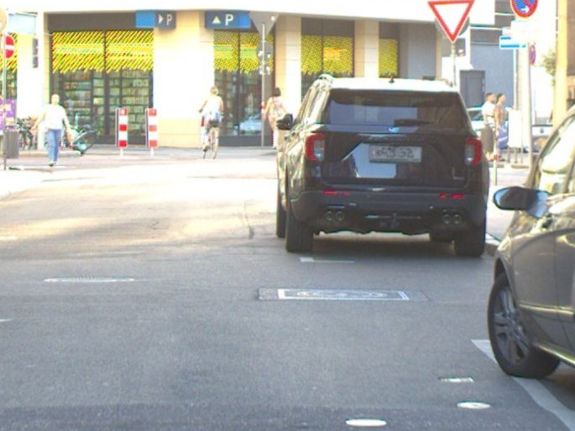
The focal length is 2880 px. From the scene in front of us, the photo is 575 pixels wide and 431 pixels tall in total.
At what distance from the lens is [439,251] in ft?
93.6

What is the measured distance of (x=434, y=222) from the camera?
2794 centimetres

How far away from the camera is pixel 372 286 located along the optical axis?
76.6ft

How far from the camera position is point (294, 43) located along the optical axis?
262ft

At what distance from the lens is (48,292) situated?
74.6ft

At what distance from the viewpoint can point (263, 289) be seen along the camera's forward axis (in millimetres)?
22855

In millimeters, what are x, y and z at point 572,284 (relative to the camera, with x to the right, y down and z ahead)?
(1440, 345, 14593)

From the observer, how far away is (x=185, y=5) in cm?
7954

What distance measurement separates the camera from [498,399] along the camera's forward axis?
49.2 ft

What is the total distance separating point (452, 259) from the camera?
89.0ft
